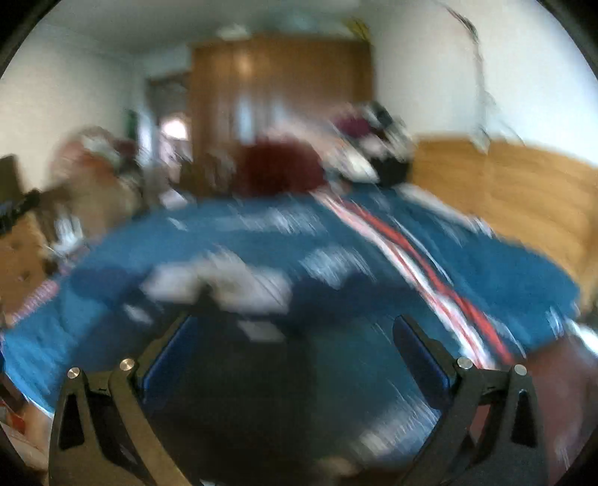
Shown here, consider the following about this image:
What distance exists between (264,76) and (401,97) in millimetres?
1379

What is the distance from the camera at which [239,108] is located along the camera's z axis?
1.935 metres

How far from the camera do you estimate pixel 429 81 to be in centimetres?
109.1

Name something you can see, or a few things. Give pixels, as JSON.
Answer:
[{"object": "bed", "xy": [505, 273]}]

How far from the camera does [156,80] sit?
193.2 cm

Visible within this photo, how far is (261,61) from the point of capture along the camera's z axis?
1813mm

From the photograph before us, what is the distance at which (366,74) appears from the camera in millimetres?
1904

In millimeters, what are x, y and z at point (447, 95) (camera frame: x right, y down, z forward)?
(938, -963, 968)

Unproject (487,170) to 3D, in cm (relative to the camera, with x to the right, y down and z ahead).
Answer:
(90.2, -37.4, 77.2)

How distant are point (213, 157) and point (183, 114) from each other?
59.9cm

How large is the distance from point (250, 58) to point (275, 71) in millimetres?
329

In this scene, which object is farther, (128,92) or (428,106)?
(128,92)

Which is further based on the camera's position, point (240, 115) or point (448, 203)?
point (240, 115)

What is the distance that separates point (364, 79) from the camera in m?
1.955

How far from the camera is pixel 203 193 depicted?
6.730 feet

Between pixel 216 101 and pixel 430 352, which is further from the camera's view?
pixel 216 101

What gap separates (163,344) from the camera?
76 millimetres

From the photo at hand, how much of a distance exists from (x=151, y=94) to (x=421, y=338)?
3.343 meters
